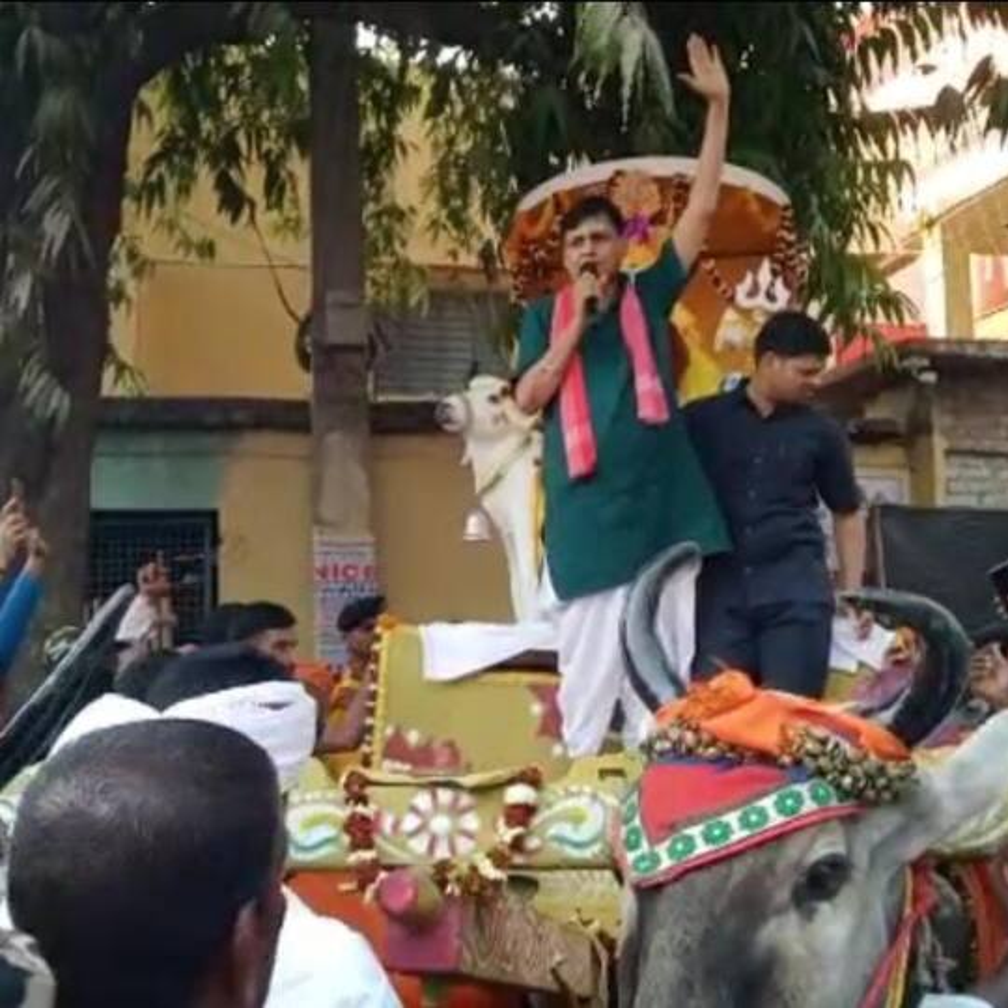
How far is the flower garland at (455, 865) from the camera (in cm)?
351.2
